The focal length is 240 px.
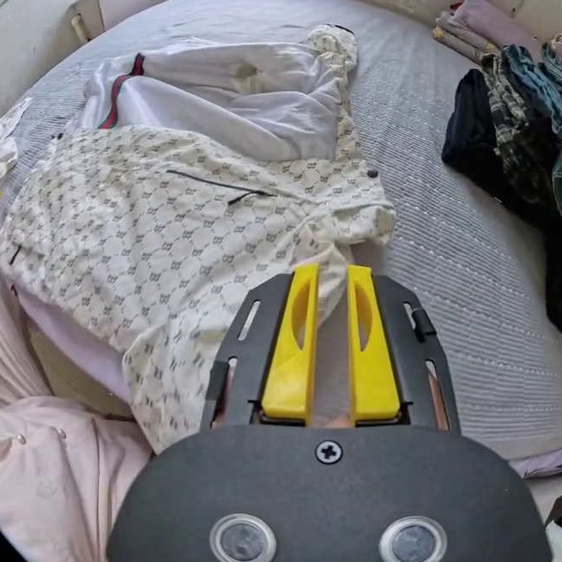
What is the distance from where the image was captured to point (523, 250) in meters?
0.312

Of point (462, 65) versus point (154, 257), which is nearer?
point (154, 257)

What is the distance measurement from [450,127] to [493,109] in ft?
0.377

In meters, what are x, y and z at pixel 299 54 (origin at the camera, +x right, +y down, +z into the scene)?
(0.011, -0.416, 0.326)

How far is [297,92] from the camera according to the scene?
32.3 centimetres

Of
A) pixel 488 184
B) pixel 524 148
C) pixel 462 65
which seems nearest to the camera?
pixel 524 148

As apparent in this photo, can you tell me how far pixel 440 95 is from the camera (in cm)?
45.1

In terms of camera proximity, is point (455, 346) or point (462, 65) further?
point (462, 65)

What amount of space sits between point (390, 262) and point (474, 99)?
45.2 cm

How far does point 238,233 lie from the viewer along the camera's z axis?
280 millimetres

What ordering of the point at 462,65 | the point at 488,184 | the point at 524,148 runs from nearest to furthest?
1. the point at 524,148
2. the point at 488,184
3. the point at 462,65

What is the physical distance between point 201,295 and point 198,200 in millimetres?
122

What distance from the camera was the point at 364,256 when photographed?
11.81 inches

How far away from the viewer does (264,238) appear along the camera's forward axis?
27.9 centimetres

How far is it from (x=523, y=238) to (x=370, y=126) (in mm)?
402

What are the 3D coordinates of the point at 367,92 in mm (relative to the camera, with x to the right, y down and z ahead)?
(181, -440, 427)

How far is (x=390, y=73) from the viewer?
0.468 metres

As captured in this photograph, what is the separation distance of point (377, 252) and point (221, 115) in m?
0.321

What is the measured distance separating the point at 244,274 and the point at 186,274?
0.225ft

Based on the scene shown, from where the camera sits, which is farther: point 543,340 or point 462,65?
point 462,65

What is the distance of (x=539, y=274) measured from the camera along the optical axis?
0.975 ft

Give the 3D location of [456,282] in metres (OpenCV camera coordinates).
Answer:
(0.255, 0.006, 0.292)

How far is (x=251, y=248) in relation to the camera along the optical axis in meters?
0.276
